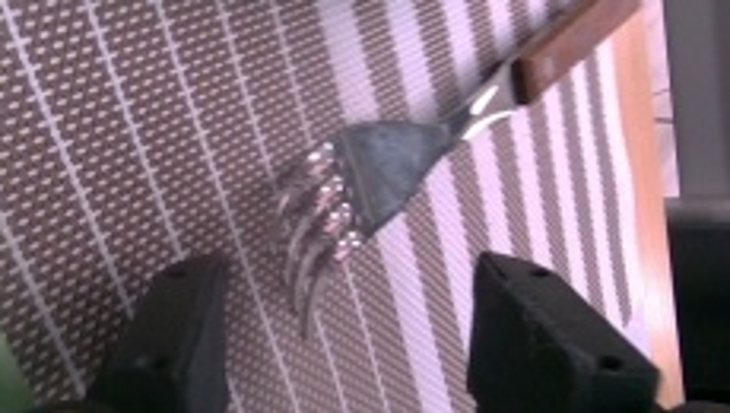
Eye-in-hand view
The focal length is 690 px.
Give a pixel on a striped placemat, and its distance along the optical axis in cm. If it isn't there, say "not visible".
column 93, row 128, 10.2 centimetres
